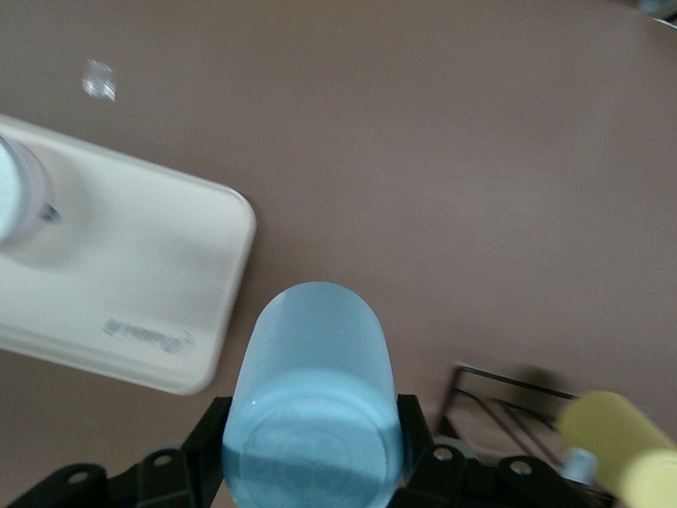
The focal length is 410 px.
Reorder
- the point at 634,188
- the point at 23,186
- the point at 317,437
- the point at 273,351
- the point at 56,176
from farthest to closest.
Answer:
the point at 634,188 > the point at 56,176 > the point at 23,186 > the point at 273,351 > the point at 317,437

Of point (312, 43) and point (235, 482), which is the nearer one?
point (235, 482)

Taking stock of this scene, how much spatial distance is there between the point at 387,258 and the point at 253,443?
326 millimetres

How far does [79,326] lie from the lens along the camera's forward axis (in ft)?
1.368

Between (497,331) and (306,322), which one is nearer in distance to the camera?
(306,322)

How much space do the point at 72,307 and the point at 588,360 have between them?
56.0 centimetres

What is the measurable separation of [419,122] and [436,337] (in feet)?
0.744

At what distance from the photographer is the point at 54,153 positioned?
1.295 ft

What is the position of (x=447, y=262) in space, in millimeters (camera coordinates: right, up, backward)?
(113, -5, -436)

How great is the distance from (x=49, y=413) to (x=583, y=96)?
64.9 cm

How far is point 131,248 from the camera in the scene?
41.1 cm

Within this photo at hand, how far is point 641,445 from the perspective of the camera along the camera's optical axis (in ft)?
1.060

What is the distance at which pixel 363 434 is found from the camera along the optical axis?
0.119 meters

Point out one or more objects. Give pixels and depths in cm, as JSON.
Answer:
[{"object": "blue cup", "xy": [312, 393], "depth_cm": 11.8}, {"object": "yellow cup", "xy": [622, 447], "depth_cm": 32.9}, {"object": "rack", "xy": [508, 397], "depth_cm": 45.8}, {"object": "tray", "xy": [127, 286], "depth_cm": 41.5}]

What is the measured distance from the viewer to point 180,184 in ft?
1.333

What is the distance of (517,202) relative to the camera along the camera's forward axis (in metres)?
0.432

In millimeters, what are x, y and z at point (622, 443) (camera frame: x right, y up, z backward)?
(228, -151, -331)

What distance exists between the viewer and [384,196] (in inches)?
16.64
